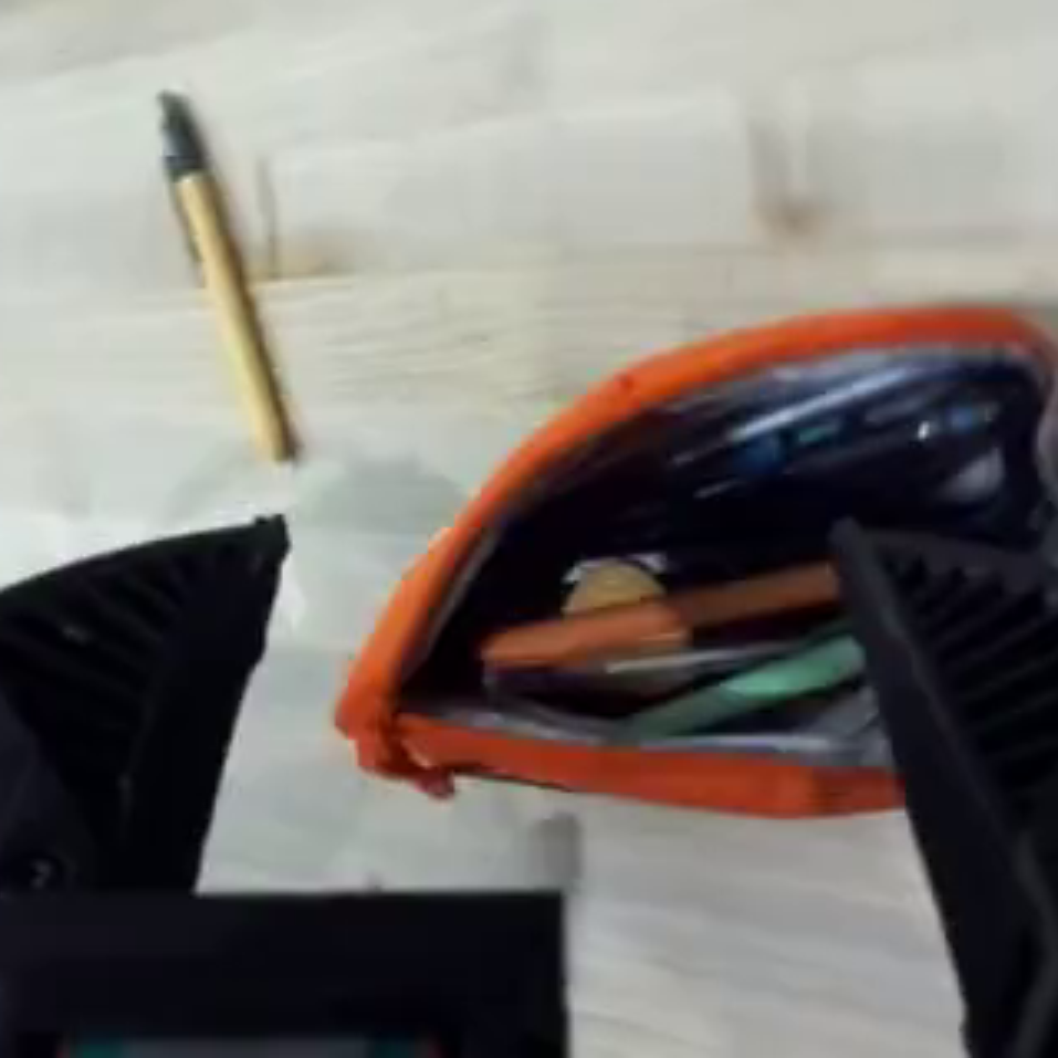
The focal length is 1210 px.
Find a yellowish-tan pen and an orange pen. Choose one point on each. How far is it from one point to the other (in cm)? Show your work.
Yellowish-tan pen: pixel (227, 270), depth ≈ 45.2 cm
Orange pen: pixel (658, 625), depth ≈ 33.4 cm
Difference across the image ≈ 18.9 cm
Depth difference = 45.2 - 33.4 = 11.8 cm
Distance = sqrt(difference across the image^2 + depth difference^2) = sqrt(18.9^2 + 11.8^2) = 22.3 cm
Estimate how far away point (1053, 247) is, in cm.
31.7
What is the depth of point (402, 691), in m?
0.323
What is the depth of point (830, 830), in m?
0.358
